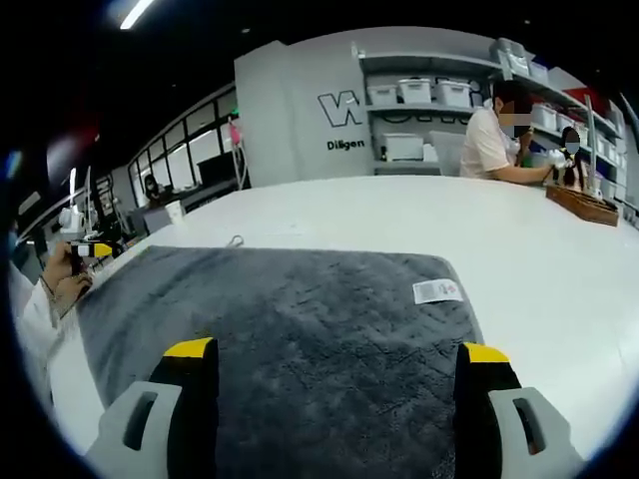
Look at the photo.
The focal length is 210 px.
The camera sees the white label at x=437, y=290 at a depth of 7.6 inches.
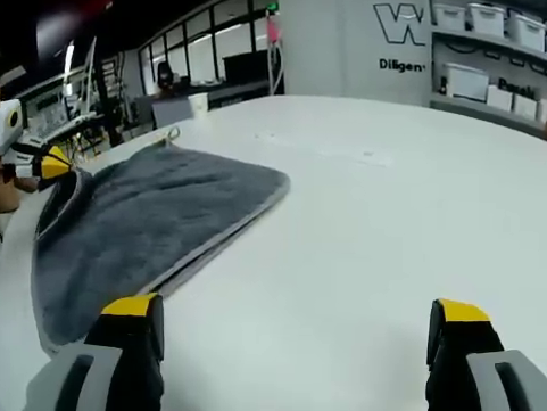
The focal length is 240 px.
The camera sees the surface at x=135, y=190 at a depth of 12.2 inches.
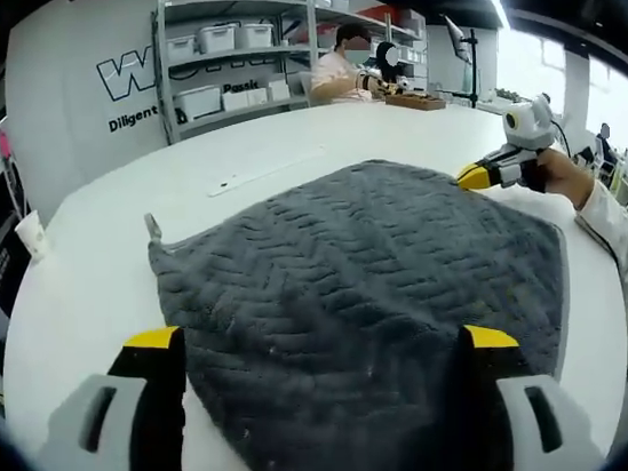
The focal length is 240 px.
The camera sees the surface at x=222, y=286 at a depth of 6.7 inches.
